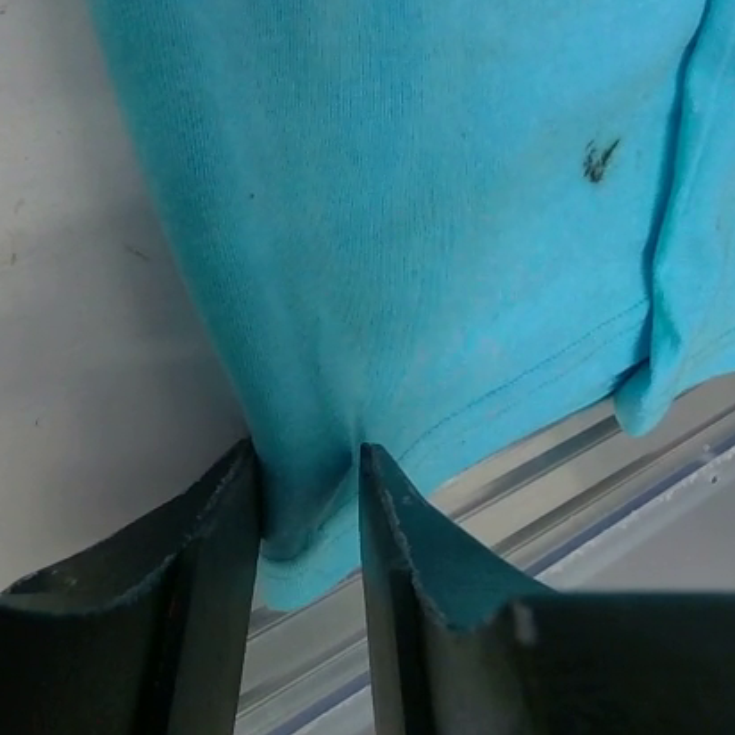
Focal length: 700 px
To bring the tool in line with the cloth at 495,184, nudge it right.
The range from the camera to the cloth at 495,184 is 14.8 centimetres.
